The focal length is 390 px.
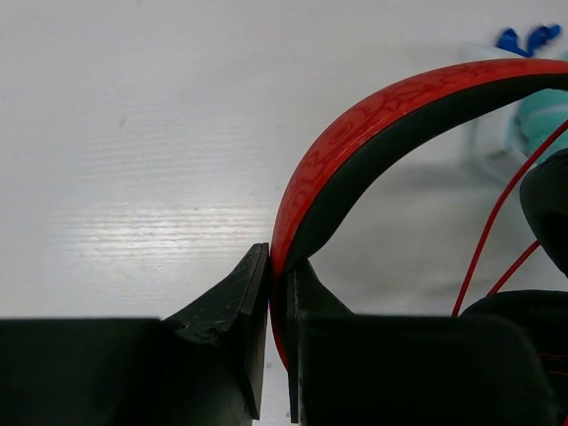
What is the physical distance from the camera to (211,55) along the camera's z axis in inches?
11.91

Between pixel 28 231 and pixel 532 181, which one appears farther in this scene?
pixel 28 231

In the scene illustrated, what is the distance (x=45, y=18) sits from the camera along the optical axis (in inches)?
11.84

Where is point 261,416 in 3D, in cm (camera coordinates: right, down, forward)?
(-1.6, 15.0, 28.2)

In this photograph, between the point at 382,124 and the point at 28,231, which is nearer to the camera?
the point at 382,124

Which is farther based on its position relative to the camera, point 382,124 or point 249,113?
point 249,113

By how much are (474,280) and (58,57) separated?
0.364m

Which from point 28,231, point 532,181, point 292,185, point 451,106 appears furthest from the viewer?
point 28,231

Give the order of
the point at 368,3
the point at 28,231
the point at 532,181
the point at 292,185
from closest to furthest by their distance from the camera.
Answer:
the point at 292,185 → the point at 532,181 → the point at 28,231 → the point at 368,3

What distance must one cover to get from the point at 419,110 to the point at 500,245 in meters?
0.241

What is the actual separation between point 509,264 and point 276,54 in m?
0.246

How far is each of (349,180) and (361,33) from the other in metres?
0.243

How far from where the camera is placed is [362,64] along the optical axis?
30.6 centimetres

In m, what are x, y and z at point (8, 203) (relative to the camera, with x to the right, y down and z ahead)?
(-0.205, -0.007, 0.289)

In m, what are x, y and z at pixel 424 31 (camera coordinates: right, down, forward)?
(0.114, -0.147, 0.309)

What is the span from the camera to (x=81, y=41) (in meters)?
0.300

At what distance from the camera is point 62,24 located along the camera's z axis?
0.987ft

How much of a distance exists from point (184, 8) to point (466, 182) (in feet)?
0.859

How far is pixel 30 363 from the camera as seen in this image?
3.5 centimetres

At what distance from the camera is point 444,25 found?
0.310 metres

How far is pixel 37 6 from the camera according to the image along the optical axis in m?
0.301

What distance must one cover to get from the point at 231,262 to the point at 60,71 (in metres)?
0.196

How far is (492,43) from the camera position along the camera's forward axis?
1.018ft
